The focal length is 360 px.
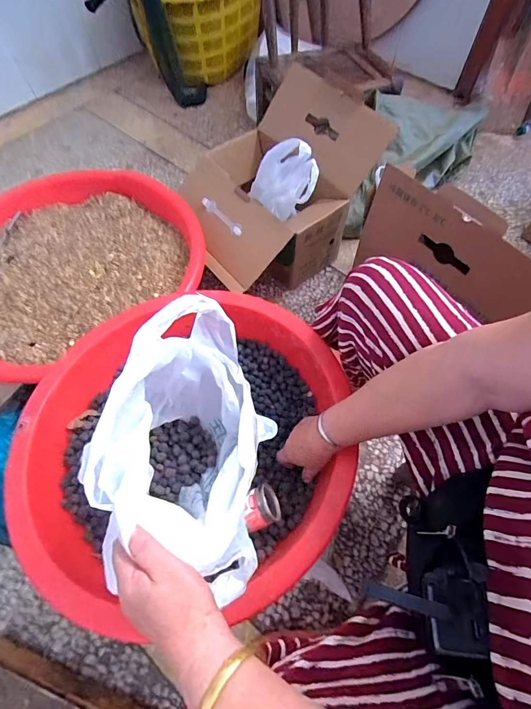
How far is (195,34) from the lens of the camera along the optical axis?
4.714ft

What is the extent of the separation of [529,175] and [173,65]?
4.975 ft

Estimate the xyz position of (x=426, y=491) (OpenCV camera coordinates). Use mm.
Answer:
(202, 170, 447)

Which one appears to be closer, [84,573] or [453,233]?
[84,573]

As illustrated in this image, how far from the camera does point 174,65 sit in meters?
1.556

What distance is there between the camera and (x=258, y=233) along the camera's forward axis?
2.953 ft

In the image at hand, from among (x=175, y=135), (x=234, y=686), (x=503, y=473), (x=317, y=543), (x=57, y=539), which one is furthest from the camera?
(x=175, y=135)

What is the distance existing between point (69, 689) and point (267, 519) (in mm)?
441

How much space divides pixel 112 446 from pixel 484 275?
2.135 feet

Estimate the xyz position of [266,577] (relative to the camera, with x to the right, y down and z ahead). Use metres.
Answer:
(0.004, 0.278, 0.464)

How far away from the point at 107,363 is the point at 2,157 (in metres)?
1.242

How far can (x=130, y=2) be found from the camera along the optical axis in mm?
1355

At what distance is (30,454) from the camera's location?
585mm

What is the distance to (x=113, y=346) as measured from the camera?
0.691 metres

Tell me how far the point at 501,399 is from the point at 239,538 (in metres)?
0.294

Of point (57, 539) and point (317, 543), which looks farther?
point (57, 539)

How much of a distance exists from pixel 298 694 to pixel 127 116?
1.872 metres

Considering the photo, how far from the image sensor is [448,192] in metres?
0.604

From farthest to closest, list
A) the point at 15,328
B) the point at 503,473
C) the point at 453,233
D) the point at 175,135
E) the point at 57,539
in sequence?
1. the point at 175,135
2. the point at 15,328
3. the point at 453,233
4. the point at 57,539
5. the point at 503,473

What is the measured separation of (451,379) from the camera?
0.348m

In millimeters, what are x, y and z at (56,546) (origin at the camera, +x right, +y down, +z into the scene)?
(-283, 260, 520)

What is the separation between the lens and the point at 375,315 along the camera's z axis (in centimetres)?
43.1

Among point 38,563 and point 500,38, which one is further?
point 500,38
